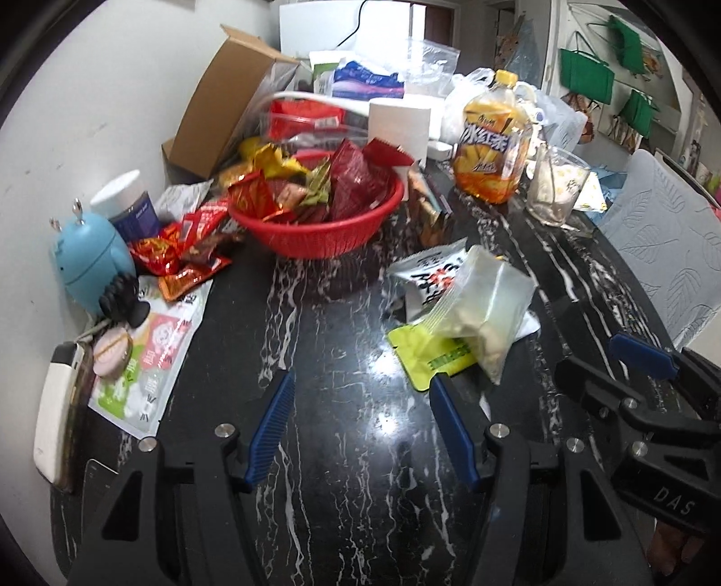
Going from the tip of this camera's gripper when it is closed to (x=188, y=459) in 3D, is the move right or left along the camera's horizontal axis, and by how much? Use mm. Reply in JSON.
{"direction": "left", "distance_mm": 51}

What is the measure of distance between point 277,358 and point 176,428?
9.7cm

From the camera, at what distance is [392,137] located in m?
0.28

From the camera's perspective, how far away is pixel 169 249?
0.24 meters

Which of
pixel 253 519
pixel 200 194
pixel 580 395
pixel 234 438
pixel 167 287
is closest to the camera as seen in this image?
pixel 234 438

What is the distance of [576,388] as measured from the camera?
0.10 metres

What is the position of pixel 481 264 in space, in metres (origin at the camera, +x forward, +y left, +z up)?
(0.183, -0.087, 0.029)

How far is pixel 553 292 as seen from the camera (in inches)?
9.62

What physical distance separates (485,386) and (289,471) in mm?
147

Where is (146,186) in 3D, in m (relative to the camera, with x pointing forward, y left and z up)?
(0.308, 0.333, 0.186)

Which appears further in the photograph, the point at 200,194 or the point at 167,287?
the point at 200,194

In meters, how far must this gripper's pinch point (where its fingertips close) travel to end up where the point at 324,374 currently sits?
0.07

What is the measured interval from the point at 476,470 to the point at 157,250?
0.32 m

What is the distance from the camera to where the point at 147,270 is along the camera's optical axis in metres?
0.25

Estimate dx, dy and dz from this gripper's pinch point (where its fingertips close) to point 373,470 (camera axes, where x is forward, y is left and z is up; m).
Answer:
(0.016, -0.009, -0.066)

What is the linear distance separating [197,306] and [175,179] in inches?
13.31

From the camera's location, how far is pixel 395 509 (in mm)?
130

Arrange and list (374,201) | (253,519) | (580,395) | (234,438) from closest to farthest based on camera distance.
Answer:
(234,438) < (580,395) < (253,519) < (374,201)

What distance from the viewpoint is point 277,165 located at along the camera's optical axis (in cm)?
24.0

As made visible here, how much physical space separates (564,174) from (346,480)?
16.49 inches

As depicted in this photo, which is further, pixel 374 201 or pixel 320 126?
pixel 320 126

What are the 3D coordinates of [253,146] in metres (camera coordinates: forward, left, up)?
(0.393, 0.181, 0.271)

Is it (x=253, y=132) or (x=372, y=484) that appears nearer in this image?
(x=372, y=484)

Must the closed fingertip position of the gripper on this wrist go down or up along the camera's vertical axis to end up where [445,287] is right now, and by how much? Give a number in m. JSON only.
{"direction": "up", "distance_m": 0.048}

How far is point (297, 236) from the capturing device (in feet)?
0.68

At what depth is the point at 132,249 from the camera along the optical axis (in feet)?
0.76
